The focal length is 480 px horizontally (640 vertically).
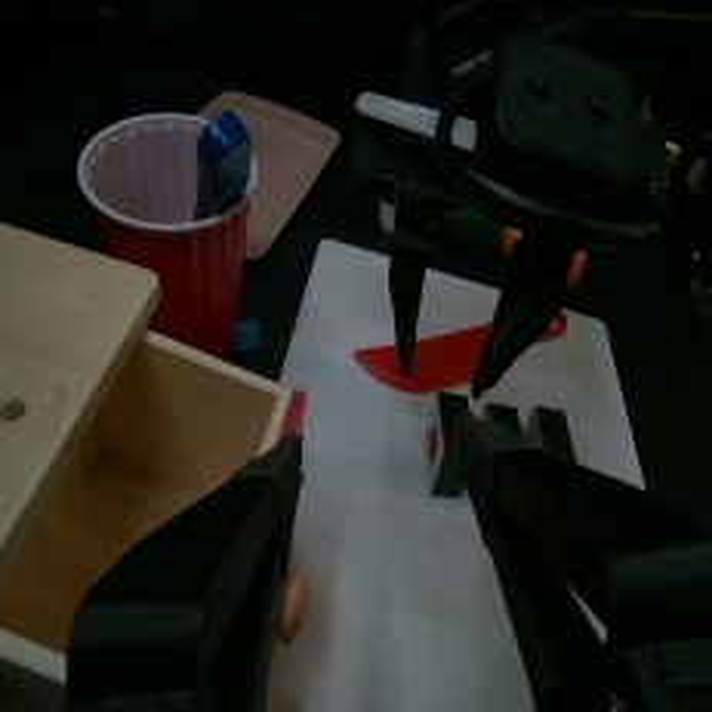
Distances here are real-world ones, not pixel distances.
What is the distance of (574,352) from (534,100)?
10.07 inches

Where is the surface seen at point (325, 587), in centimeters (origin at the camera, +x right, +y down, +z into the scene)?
(-1.7, 9.7, 26.3)

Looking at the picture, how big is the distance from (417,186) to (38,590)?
23.9 cm

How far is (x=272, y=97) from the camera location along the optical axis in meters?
0.589

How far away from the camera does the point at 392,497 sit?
0.299 metres

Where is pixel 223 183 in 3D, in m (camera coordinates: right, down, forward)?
(-0.066, -0.064, 0.240)

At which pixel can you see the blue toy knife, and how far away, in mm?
(223, 143), 218 mm

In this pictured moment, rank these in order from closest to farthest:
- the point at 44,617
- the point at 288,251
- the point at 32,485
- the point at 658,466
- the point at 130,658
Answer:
the point at 130,658 → the point at 32,485 → the point at 44,617 → the point at 658,466 → the point at 288,251

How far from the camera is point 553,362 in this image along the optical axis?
0.388m

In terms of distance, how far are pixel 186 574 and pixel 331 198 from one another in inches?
16.86

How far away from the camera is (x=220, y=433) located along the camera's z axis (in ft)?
0.779

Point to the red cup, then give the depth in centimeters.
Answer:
(149,204), 32.0 centimeters

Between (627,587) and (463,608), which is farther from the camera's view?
(463,608)

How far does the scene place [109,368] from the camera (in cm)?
19.4

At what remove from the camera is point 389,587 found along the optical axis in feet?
0.875

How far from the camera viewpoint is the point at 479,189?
0.611 ft

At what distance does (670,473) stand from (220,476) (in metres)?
0.319

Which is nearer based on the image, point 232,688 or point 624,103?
point 232,688

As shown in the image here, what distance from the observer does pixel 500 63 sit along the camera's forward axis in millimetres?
190
